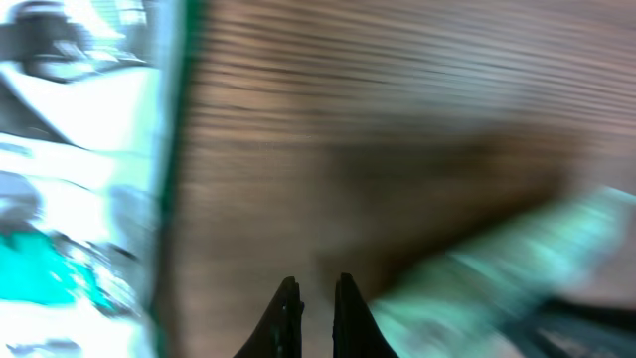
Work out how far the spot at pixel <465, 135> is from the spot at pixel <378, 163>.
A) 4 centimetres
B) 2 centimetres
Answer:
A)
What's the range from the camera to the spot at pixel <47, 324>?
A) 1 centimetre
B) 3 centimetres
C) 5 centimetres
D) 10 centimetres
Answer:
D)
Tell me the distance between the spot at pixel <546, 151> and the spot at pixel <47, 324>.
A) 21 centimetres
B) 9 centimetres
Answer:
A)
